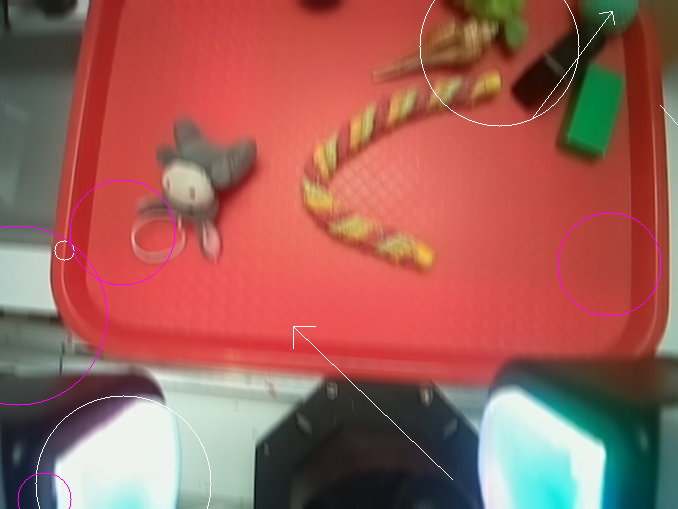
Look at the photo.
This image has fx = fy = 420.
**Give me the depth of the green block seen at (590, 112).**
roughly 281 millimeters

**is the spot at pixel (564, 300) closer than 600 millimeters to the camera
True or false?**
true

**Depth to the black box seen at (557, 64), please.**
roughly 255 millimeters

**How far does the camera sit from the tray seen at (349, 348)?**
roughly 272 millimeters

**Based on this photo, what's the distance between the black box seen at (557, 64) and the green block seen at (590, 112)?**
roughly 49 millimeters

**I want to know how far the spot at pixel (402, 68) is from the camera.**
roughly 288 millimeters

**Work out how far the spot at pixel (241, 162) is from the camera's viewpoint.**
roughly 260 millimeters

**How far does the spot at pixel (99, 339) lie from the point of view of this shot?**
roughly 260 millimeters

